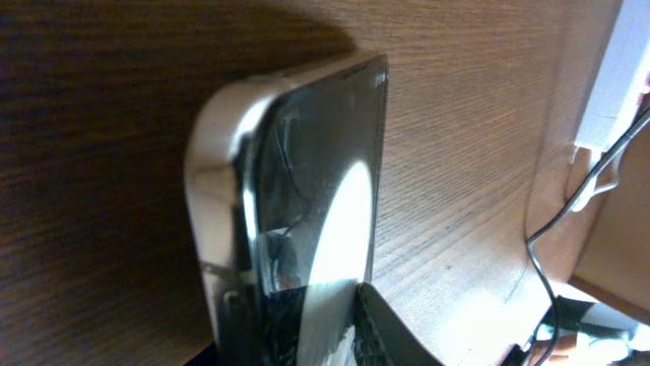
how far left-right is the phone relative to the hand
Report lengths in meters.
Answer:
Left: 0.007 m.
